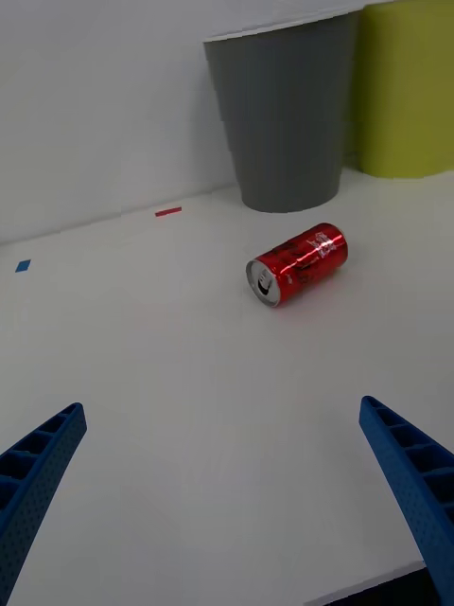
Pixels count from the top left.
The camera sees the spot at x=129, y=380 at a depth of 0.341 metres.
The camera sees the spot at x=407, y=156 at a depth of 0.557 metres.
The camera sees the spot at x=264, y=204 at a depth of 0.561 metres.
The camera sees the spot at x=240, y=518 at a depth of 0.229 metres.
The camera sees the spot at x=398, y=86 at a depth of 0.499 metres.
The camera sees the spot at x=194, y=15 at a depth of 0.530 metres.
